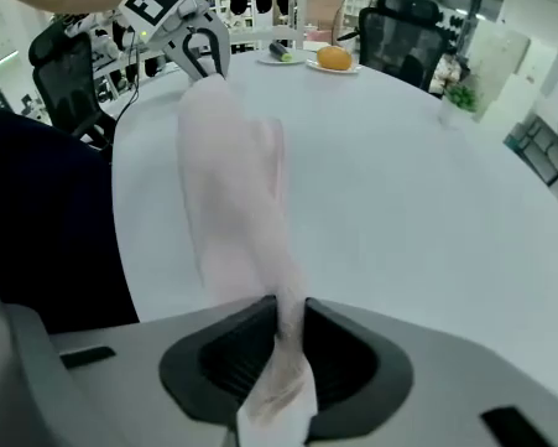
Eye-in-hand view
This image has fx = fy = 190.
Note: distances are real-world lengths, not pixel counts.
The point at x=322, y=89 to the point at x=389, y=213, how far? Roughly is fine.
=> 297 millimetres
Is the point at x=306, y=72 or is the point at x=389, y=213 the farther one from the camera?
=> the point at x=306, y=72
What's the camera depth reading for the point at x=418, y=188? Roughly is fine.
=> 176 millimetres
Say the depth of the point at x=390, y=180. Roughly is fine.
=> 183 millimetres
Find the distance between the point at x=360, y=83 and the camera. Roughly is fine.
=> 340 millimetres
